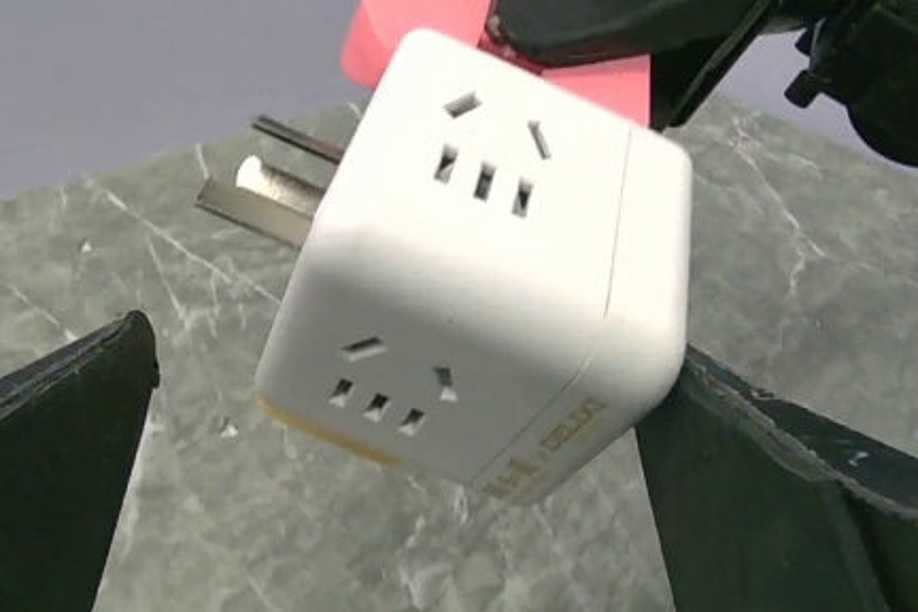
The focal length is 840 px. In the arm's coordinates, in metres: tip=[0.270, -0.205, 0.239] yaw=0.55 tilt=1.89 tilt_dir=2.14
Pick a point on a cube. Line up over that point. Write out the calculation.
Cube: at (468, 300)
Going straight down, the gripper lands at: (389, 342)
Offset right in the picture ≈ 0.011 m
Offset up in the picture ≈ -0.023 m (as if seen from straight overhead; perspective puts the point's pixel above the landing spot)
Picture right, in the arm's axes = (cos(yaw), sin(yaw)) = (cos(0.55), sin(0.55)) = (0.853, 0.523)
Picture up, in the arm's axes = (-sin(yaw), cos(yaw)) = (-0.523, 0.853)
Move = offset right × picture right + offset up × picture up = 0.011 × (0.853, 0.523) + (-0.023) × (-0.523, 0.853) = (0.021, -0.014) m
Target = tip + move = (0.270, -0.205) + (0.021, -0.014) = (0.291, -0.219) m
Length of the move = √(0.021² + (-0.014)²) = 0.025 m
Lined up already (within 0.02 m)? 0.025 ≥ 0.02, so no
